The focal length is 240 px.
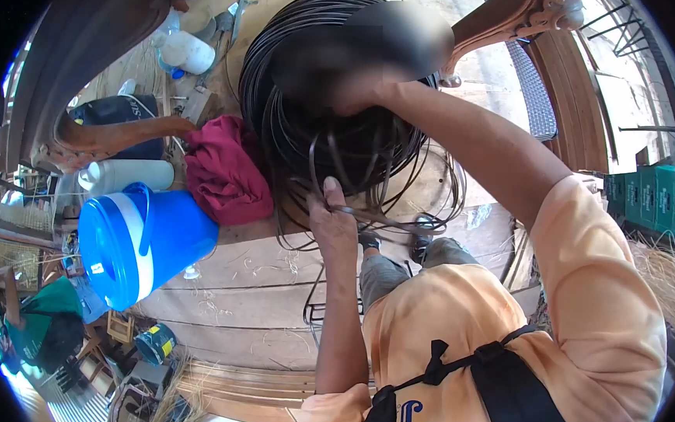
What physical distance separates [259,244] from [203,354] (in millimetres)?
1220

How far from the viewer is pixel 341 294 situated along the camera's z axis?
297mm

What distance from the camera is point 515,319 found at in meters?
0.253

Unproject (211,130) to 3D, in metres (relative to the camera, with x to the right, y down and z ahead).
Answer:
(-0.208, -0.136, 0.340)

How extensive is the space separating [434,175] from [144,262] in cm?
46.5

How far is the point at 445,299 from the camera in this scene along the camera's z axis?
0.310 meters

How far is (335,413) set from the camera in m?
0.221

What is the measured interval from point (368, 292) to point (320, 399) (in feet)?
1.391

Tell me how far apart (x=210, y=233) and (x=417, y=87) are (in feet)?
1.428

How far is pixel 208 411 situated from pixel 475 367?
2127 mm

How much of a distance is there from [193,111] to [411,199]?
1.500 feet

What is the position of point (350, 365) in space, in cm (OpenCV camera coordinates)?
(1.8, 21.6, 28.6)

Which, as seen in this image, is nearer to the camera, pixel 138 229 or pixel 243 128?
pixel 138 229

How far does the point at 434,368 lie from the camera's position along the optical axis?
0.717ft

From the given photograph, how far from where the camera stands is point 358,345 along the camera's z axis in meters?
0.310

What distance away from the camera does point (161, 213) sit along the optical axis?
0.285m

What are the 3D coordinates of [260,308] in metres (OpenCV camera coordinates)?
(-0.481, 0.597, 1.342)

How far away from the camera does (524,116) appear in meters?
0.342

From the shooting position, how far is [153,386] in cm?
116.1
